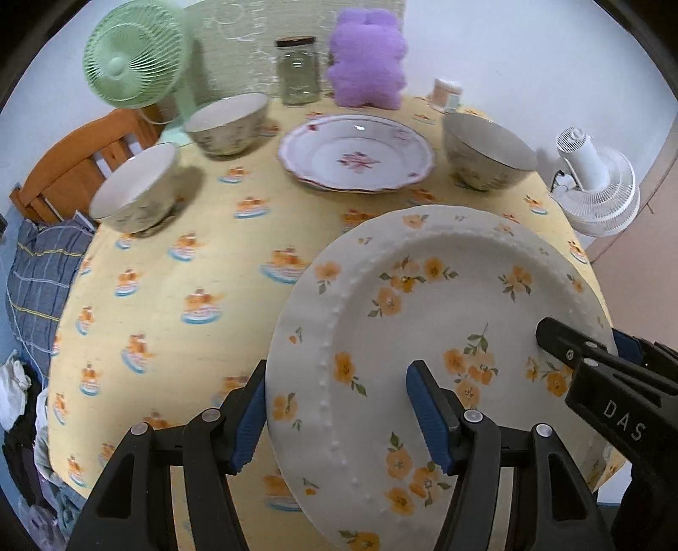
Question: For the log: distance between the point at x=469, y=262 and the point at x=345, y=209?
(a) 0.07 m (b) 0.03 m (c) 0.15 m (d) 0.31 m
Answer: c

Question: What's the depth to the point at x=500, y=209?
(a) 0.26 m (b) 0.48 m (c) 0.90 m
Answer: a

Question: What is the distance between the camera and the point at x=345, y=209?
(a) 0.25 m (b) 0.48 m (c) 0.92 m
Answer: a

